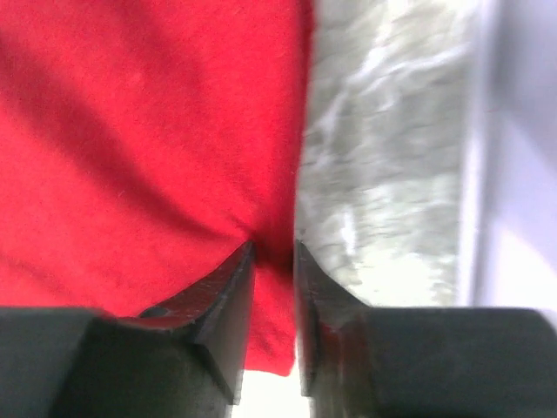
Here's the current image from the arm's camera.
Input: How far would the fingers have to move in a straight line to touch the red fabric seen at (151, 115)? Roughly is fine.
Output: 8 cm from the fingertips.
